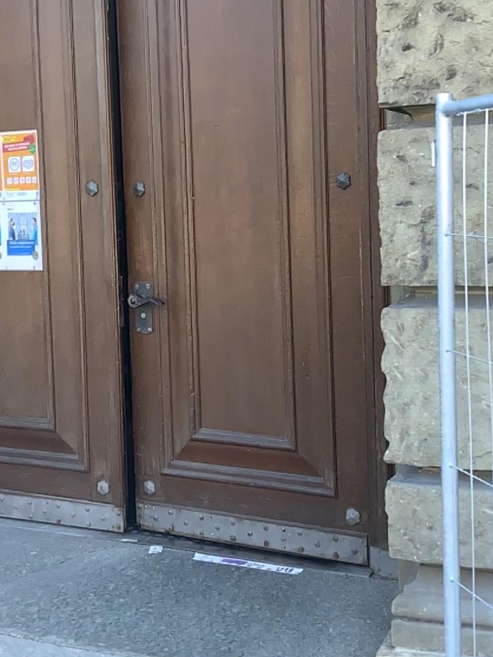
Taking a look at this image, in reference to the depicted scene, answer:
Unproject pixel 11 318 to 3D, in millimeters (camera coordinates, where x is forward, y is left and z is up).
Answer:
(4419, 1041, 46)

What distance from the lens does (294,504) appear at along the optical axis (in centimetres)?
393

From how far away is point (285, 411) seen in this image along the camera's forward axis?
12.8 feet

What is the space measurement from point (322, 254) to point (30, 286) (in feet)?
4.57

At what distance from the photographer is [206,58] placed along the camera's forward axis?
12.6 feet

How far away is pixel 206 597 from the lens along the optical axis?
357 cm

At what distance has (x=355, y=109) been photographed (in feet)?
11.6

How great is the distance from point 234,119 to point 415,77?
4.34 feet

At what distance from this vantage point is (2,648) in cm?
327

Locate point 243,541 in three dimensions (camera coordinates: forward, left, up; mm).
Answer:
(3999, 9, -839)

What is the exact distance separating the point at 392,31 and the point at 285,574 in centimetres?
206

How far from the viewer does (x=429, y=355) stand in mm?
2758

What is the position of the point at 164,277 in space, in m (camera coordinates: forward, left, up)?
(4.11, 0.34, 0.21)

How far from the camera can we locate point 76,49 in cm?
405

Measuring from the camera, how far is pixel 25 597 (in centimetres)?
363
